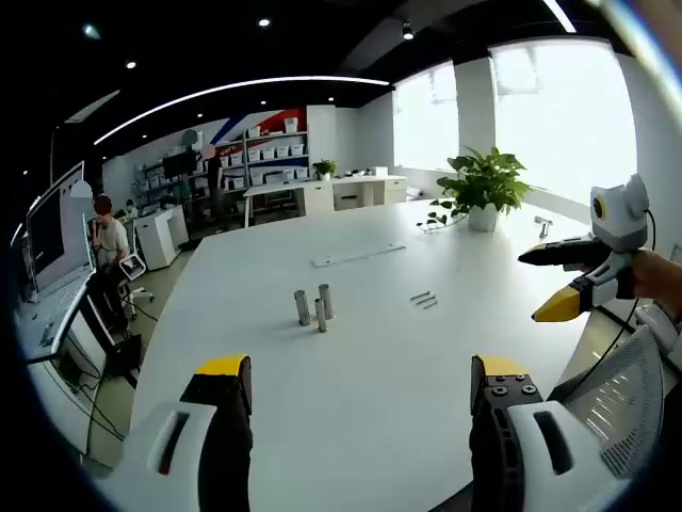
Point (x=334, y=214): less than 2ft from camera?

no

Point (x=309, y=186): less than 20ft from camera?

yes

Point (x=274, y=186): less than 30ft from camera?

yes

